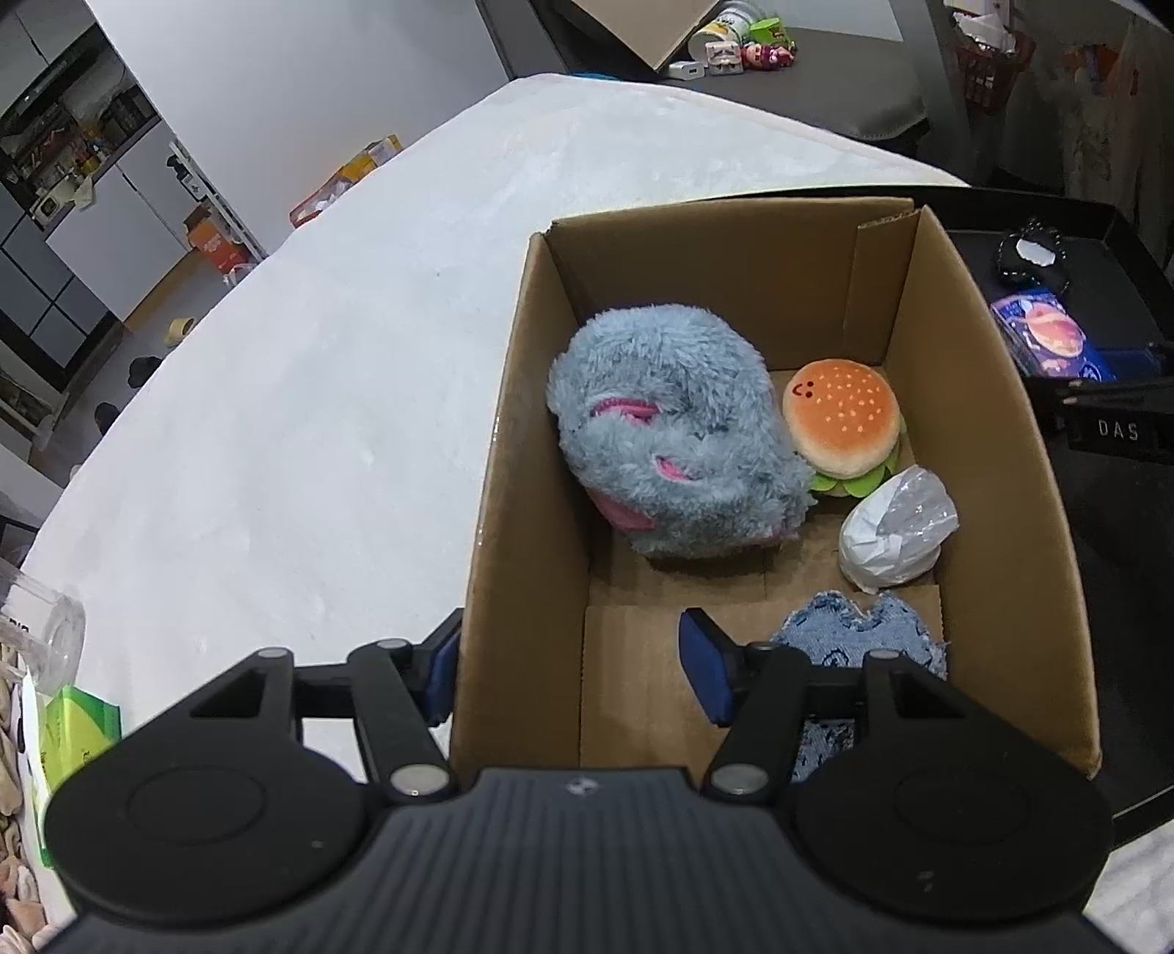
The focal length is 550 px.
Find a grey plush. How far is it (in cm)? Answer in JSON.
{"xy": [676, 441], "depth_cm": 16.8}
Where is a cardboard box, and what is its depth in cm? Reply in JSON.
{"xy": [507, 478], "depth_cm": 15.1}
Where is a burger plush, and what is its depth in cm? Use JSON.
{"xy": [841, 419], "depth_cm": 18.4}
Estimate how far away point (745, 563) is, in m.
0.21
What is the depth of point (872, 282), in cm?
18.9
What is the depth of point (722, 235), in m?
0.19
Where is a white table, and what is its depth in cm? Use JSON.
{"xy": [294, 368], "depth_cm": 38.9}
